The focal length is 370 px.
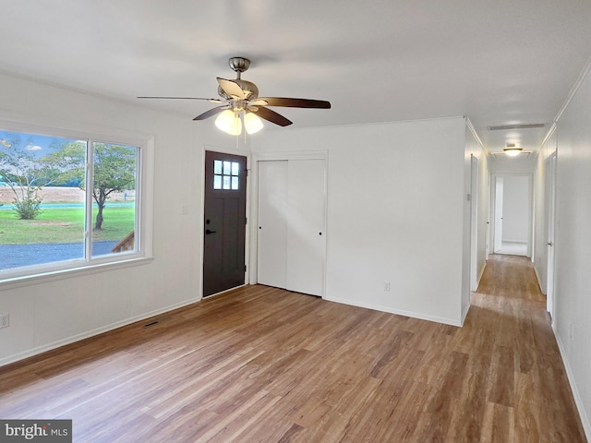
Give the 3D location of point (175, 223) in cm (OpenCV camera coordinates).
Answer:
(-147, 3, 449)

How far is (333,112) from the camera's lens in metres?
4.09

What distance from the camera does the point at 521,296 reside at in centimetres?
539

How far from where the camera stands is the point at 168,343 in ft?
11.4

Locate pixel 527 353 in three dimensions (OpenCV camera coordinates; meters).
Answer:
(2.16, 1.23, 3.40)

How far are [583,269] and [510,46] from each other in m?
1.57

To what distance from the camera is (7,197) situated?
10.1 feet

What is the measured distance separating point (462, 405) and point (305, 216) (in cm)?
323

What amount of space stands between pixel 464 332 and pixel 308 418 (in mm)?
2326

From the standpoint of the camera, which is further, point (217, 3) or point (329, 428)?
point (329, 428)

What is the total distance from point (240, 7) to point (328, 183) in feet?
10.8

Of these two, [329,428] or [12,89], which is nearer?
[329,428]

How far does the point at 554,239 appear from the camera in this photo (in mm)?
4113

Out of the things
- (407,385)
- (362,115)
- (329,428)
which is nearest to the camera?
(329,428)

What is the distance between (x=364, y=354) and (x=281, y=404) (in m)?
1.09

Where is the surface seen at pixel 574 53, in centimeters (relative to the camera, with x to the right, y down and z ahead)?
(175, -106, 229)

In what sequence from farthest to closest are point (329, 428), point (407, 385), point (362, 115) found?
point (362, 115), point (407, 385), point (329, 428)

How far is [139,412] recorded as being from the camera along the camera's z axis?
2.40 metres

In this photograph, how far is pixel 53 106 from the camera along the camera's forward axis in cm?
326

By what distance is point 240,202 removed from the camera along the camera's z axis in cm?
550

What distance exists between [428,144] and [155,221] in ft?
10.8

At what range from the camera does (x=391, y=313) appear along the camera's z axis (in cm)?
454

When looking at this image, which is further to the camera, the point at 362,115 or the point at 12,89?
the point at 362,115
